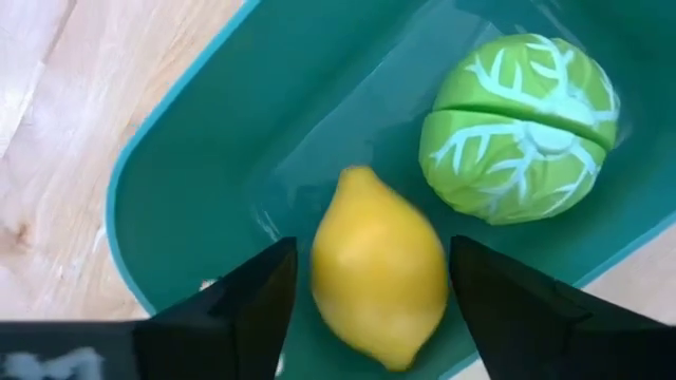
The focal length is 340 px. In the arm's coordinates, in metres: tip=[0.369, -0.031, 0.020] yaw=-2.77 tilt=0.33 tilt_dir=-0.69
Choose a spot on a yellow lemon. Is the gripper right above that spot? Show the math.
Yellow lemon: at (375, 268)
Where the gripper would land: (373, 249)
Offset right in the picture ≈ 0.002 m
Offset up in the picture ≈ -0.001 m
Picture right, in the arm's axes = (cos(yaw), sin(yaw)) = (cos(-2.77), sin(-2.77)) = (-0.932, -0.363)
Picture up, in the arm's axes = (-sin(yaw), cos(yaw)) = (0.363, -0.932)
Move = offset right × picture right + offset up × picture up = 0.002 × (-0.932, -0.363) + (-0.001) × (0.363, -0.932) = (-0.002, 0.000) m
Target = tip + move = (0.369, -0.031) + (-0.002, 0.000) = (0.367, -0.031) m
Distance to move = √((-0.002)² + 0.000²) = 0.002 m
Lined up (within 0.02 m)? 0.002 < 0.02, so yes
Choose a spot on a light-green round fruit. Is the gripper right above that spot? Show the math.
Light-green round fruit: at (518, 127)
Where the gripper would land: (373, 249)
Offset right in the picture ≈ 0.036 m
Offset up in the picture ≈ 0.037 m
Picture right, in the arm's axes = (cos(yaw), sin(yaw)) = (cos(-2.77), sin(-2.77)) = (-0.932, -0.363)
Picture up, in the arm's axes = (-sin(yaw), cos(yaw)) = (0.363, -0.932)
Move = offset right × picture right + offset up × picture up = 0.036 × (-0.932, -0.363) + 0.037 × (0.363, -0.932) = (-0.020, -0.048) m
Target = tip + move = (0.369, -0.031) + (-0.020, -0.048) = (0.349, -0.079) m
Distance to move = √((-0.020)² + (-0.048)²) = 0.052 m
Lined up (within 0.02 m)? 0.052 ≥ 0.02, so no
